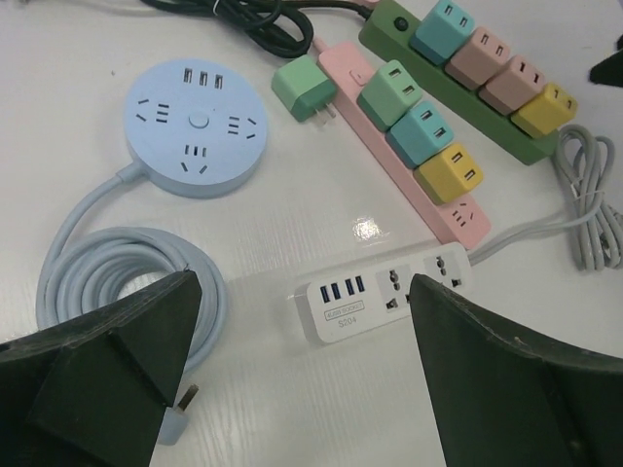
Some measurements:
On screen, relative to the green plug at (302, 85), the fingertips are lower.
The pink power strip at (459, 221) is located 9.8 inches from the end effector's fingertips.
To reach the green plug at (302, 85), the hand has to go left.
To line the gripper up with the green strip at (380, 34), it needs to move 2.6 inches to the right.
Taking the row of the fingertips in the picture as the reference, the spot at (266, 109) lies above it.
